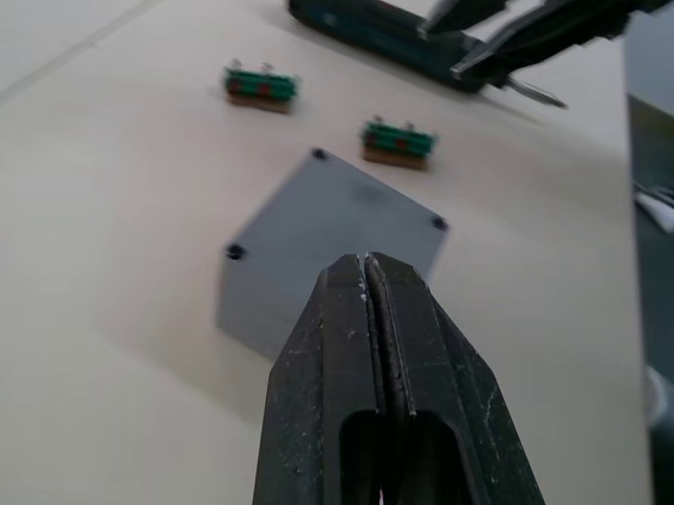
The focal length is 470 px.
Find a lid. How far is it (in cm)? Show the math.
Pixel: (335, 215)
Edge pixels: (251, 348), (393, 188)
Span in the image = √((393 - 251)² + (348 - 188)²) = 214 px
Actual span ≈ 9.2 cm
Distance from the camera = focal length · actual span / span in the image = 470 · 9.2 / 214 = 20.2 cm
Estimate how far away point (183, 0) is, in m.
0.343
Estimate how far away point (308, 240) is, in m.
0.177
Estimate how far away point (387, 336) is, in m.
0.068
